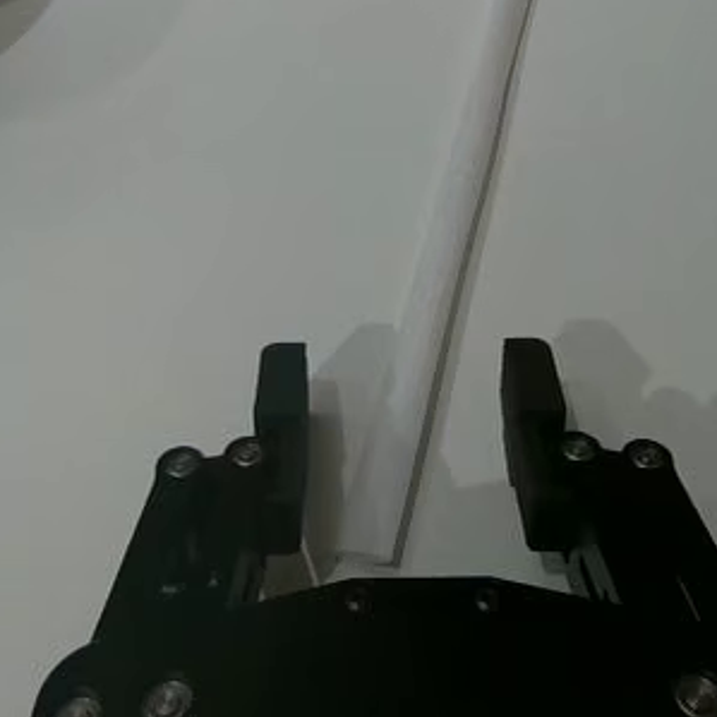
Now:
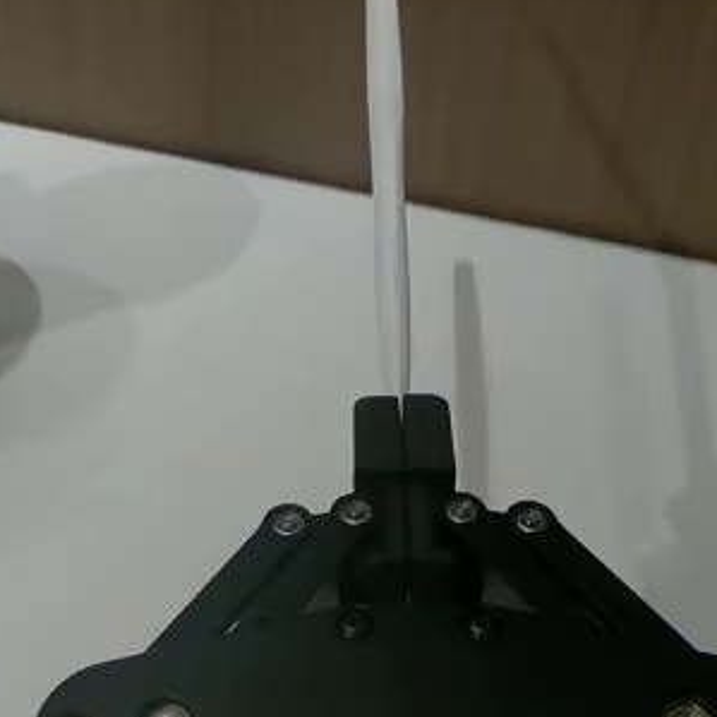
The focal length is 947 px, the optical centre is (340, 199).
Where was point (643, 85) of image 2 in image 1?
out of view
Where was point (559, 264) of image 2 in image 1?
out of view
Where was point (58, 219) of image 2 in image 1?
out of view
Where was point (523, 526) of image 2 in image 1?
on the gripper
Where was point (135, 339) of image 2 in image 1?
out of view
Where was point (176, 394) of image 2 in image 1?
[246, 24]
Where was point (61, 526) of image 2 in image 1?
[133, 191]
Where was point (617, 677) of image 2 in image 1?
on the gripper
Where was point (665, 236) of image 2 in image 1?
out of view
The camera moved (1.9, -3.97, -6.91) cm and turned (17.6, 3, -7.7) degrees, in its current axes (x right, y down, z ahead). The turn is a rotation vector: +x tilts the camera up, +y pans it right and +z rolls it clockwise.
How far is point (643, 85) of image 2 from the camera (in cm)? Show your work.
Same point in image 1: out of view, so can't triangulate
Depth by eye ~ 38.8 cm
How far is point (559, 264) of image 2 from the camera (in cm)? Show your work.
Same point in image 1: out of view, so can't triangulate
Depth by eye ~ 41.1 cm
